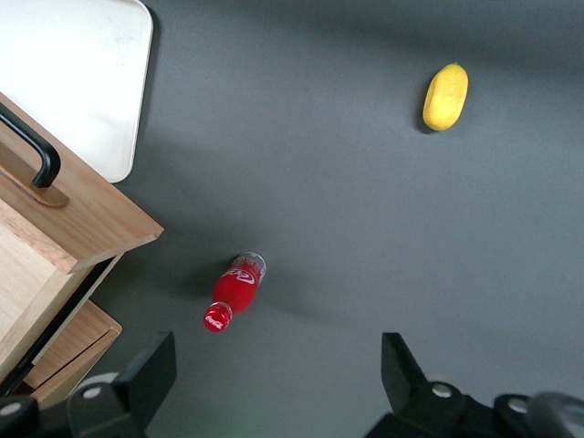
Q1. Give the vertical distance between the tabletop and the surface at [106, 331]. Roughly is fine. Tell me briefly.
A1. Measured up from the tabletop, the surface at [106, 331] is at 3 cm.

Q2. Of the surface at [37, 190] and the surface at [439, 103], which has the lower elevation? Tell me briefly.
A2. Of the surface at [37, 190] and the surface at [439, 103], the surface at [439, 103] is lower.

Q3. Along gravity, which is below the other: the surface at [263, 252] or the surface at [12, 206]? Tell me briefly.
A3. Of the surface at [263, 252] and the surface at [12, 206], the surface at [263, 252] is lower.

